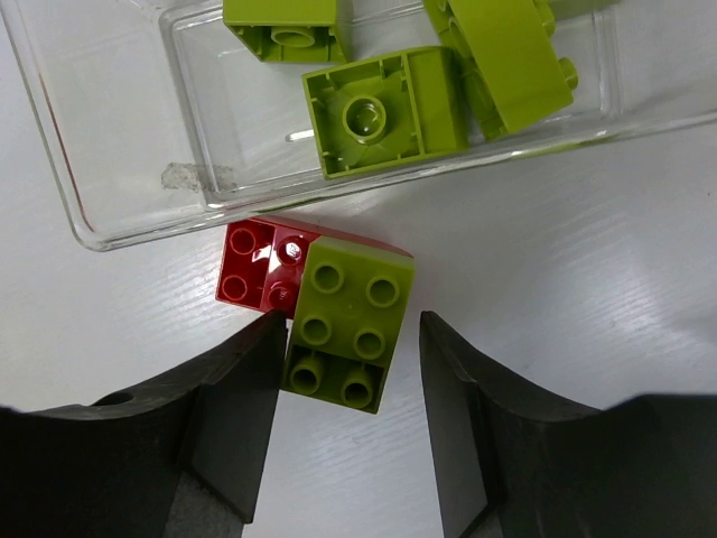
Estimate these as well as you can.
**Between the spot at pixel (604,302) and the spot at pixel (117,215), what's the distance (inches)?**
7

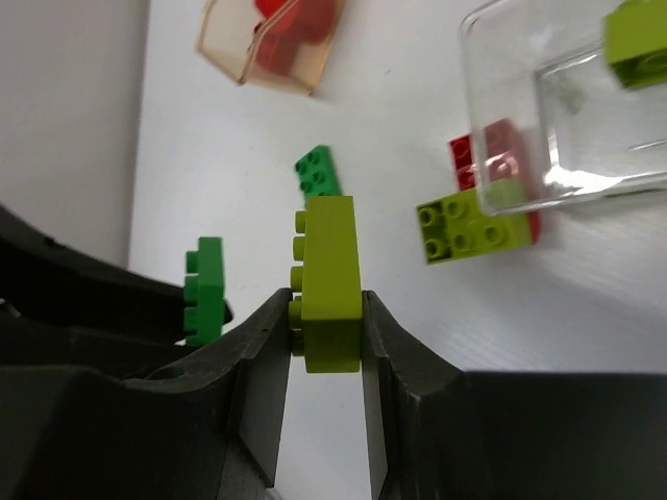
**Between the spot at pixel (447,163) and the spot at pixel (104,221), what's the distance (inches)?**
22

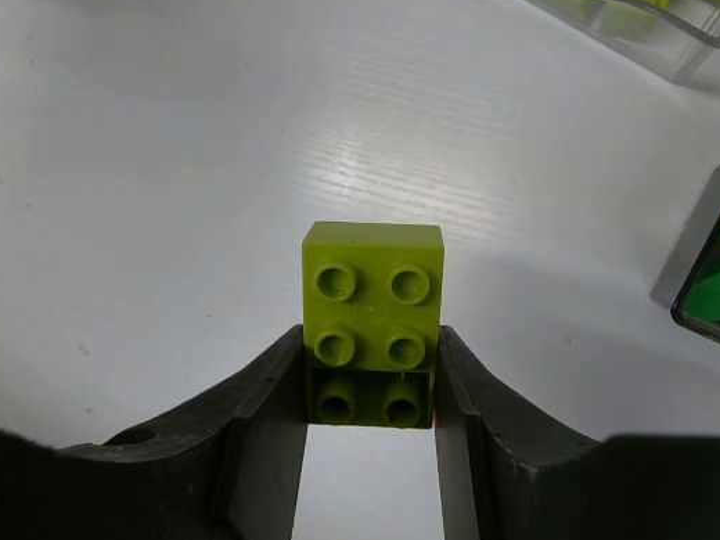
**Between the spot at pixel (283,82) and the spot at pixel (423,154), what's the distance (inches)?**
4

